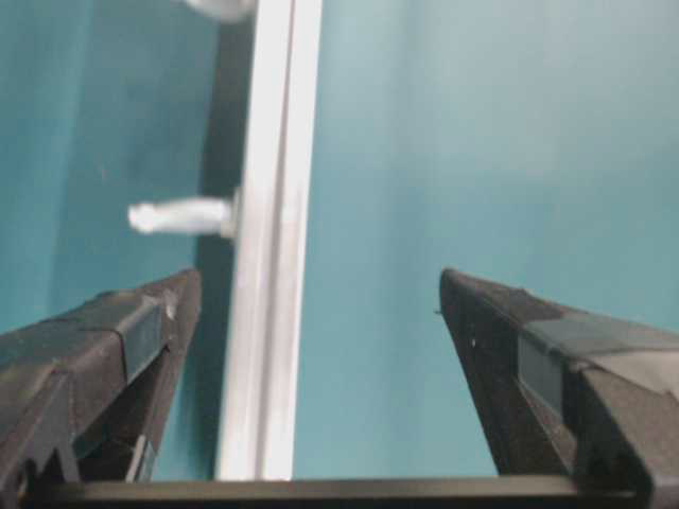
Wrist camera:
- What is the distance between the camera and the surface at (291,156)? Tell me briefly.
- The surface at (291,156) sits about 30.3 centimeters away.
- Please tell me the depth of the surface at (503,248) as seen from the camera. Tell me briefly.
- 35.2 centimeters from the camera.
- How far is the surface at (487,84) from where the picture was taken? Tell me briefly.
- Estimated at 38.0 centimeters.
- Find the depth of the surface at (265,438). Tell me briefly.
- I'd say 28.3 centimeters.
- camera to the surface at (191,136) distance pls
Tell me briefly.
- I'd estimate 34.1 centimeters.
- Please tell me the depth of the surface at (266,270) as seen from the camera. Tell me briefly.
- That's 29.1 centimeters.
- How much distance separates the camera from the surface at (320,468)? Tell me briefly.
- About 30.5 centimeters.
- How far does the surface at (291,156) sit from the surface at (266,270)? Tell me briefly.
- Estimated: 5.3 centimeters.
